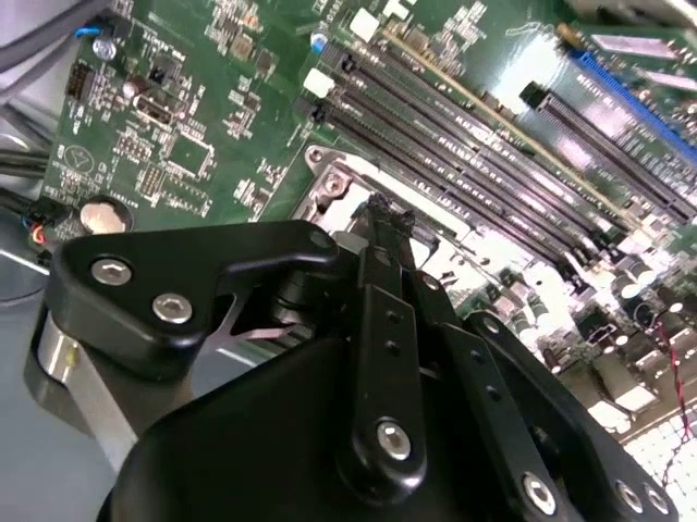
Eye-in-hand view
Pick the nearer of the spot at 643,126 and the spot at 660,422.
the spot at 643,126
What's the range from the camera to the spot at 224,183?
18.9 cm
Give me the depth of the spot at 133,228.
20.3 cm
